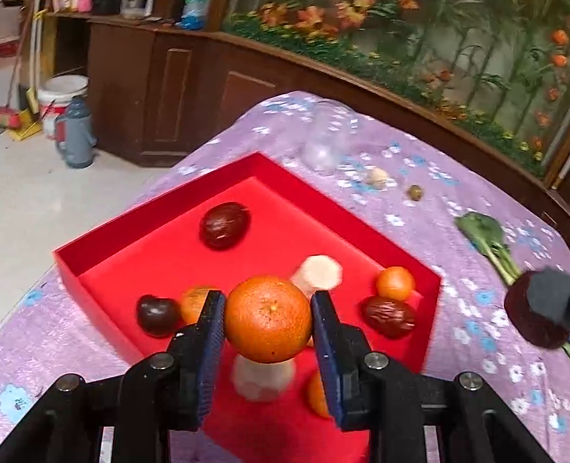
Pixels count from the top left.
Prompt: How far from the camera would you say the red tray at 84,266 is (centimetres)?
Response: 18.9

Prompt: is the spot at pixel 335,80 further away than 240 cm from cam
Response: No.

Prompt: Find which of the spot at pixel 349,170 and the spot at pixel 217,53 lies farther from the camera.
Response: spot at pixel 217,53

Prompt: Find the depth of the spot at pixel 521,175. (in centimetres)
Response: 121.8

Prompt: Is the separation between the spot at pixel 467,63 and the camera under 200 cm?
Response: Yes.

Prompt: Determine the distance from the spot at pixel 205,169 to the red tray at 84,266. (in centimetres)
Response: 18.8

